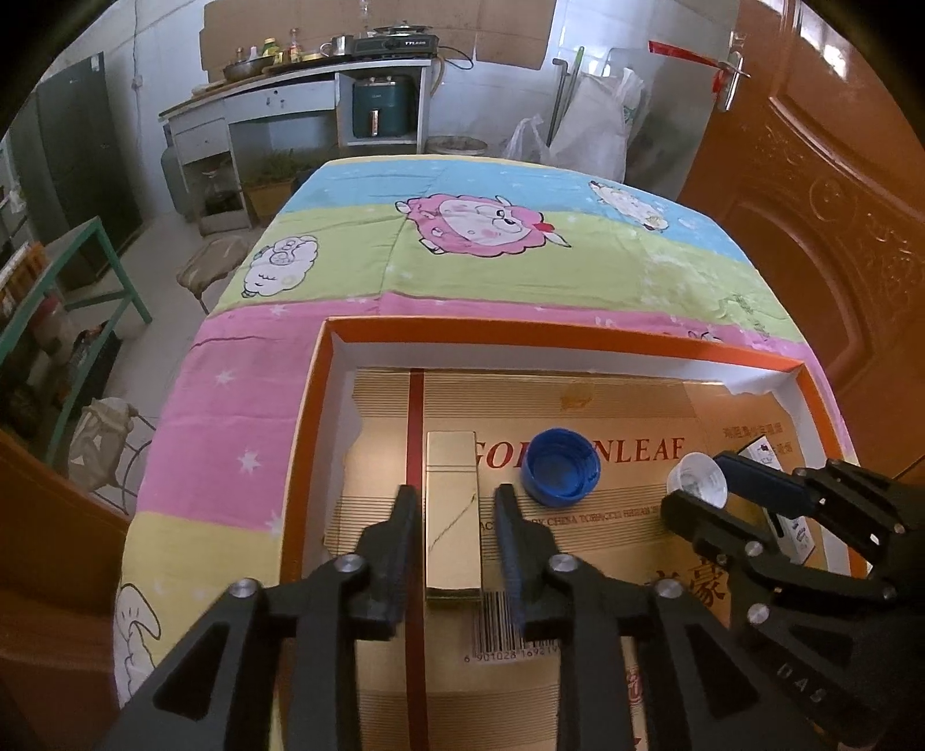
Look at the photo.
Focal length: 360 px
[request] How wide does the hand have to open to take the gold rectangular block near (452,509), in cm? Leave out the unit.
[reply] 1.7
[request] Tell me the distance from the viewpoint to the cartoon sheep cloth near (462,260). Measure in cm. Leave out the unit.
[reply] 21.9
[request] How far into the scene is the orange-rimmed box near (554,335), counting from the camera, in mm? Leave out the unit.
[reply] 147
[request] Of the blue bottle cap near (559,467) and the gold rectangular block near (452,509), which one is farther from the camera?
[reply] blue bottle cap
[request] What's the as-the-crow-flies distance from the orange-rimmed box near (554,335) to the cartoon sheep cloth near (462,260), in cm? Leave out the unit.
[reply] 10.4
